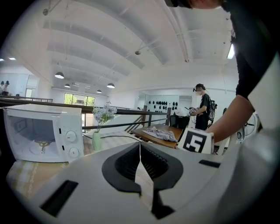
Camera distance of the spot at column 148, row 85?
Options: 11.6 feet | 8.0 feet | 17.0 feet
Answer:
11.6 feet
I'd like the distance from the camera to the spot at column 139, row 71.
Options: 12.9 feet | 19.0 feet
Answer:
12.9 feet
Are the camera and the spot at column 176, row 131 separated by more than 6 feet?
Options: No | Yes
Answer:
No
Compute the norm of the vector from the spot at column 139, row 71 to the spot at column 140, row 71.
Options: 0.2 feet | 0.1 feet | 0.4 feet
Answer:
0.4 feet
